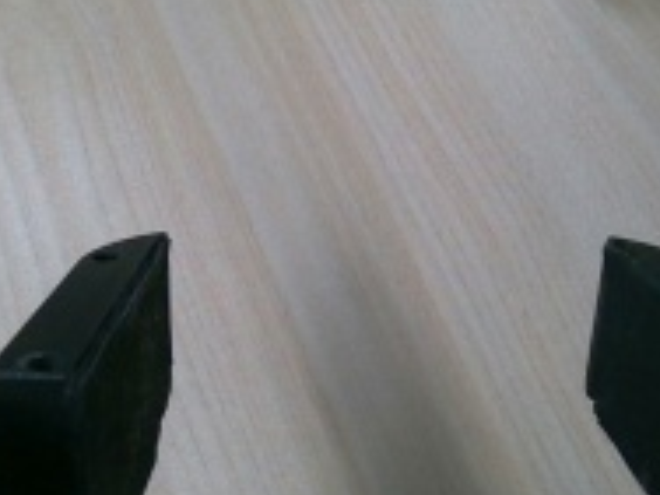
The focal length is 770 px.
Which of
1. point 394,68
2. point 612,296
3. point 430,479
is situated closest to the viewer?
point 612,296

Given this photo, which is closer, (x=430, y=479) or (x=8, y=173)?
(x=430, y=479)

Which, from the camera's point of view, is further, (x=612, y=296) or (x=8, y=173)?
(x=8, y=173)

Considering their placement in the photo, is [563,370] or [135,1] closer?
[563,370]

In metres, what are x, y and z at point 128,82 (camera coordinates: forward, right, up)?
(0.175, -0.047, 0.038)

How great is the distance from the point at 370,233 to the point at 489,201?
0.084ft

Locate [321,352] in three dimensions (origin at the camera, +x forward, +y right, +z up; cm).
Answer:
(15.5, -0.2, -2.1)

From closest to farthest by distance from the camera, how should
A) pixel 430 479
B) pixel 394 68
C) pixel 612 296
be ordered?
1. pixel 612 296
2. pixel 430 479
3. pixel 394 68

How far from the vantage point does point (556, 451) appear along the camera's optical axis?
146mm

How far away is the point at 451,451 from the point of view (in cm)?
14.7

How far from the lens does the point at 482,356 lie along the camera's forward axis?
15.2 centimetres

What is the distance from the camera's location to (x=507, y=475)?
0.14 metres

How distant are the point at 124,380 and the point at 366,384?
79 mm

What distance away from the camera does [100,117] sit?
0.567 feet

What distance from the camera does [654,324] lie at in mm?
87

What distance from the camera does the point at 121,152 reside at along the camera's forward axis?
170 mm

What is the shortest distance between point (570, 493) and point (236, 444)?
0.209ft

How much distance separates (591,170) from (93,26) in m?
0.12

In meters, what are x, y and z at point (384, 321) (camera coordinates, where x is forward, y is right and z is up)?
(0.155, 0.011, -0.015)

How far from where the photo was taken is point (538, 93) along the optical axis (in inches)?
6.48

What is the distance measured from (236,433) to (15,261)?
0.205ft

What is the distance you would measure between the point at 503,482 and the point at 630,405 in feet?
0.19

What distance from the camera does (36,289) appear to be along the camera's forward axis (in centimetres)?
16.4
